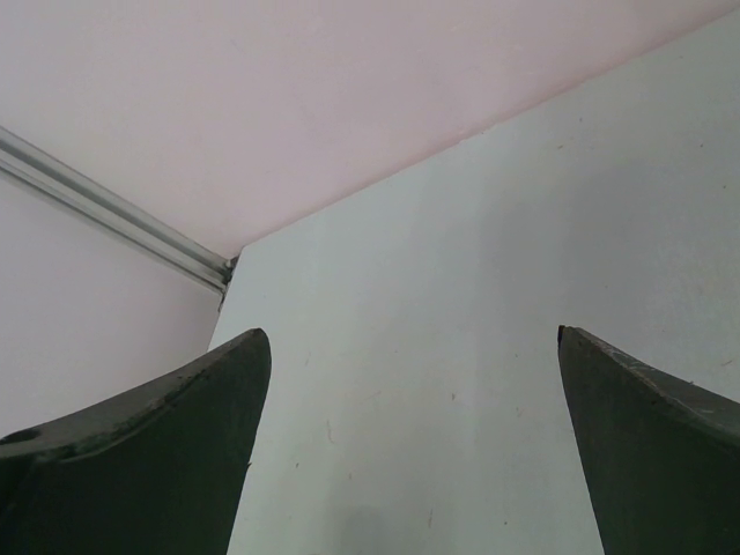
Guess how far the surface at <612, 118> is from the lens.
approx. 312 mm
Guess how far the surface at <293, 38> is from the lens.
approx. 361 mm
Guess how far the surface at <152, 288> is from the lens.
approx. 582 mm
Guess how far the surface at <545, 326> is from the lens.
approx. 271 mm
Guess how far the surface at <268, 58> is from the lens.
approx. 378 mm
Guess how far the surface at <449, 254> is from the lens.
approx. 353 mm
